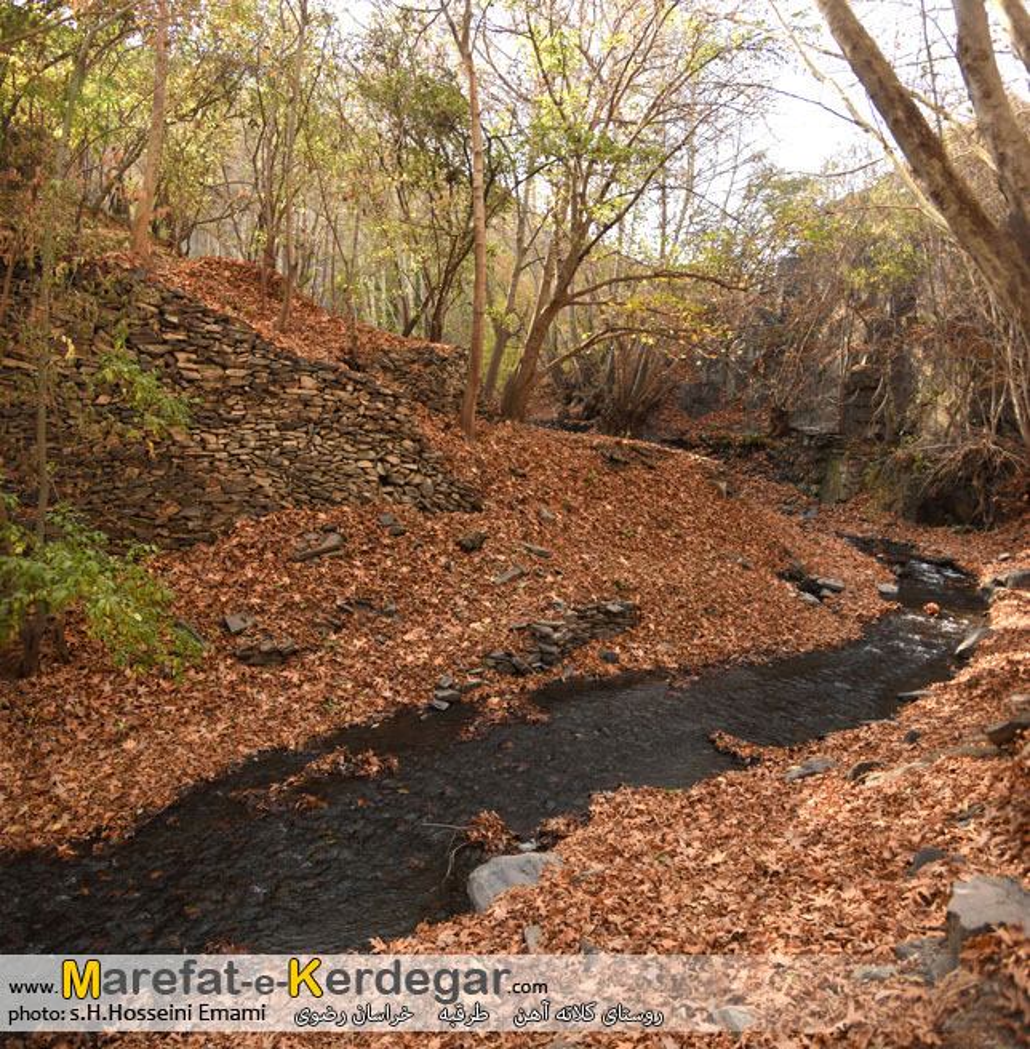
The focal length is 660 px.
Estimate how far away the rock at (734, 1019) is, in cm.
300.0
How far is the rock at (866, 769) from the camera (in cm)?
612.5
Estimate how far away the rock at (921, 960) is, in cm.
296.3
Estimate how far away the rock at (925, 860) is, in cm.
377.0
